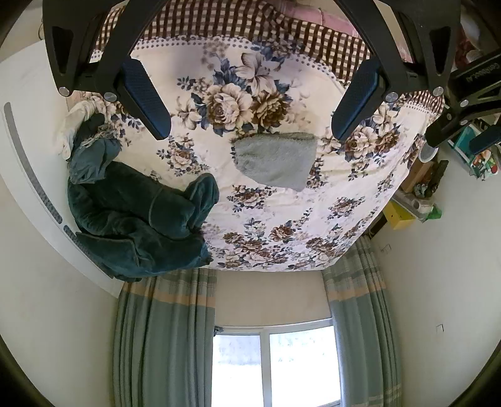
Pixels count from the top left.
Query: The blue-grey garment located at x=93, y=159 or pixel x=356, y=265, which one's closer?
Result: The blue-grey garment located at x=93, y=159.
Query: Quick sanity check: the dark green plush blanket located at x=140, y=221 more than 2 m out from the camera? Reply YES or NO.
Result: NO.
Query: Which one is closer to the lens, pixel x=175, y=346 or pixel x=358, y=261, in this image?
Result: Pixel x=175, y=346.
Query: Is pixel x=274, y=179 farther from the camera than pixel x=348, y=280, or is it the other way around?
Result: Pixel x=348, y=280.
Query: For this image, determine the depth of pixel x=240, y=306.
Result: 1.66 m.
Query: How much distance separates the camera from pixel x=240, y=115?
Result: 0.74 m.
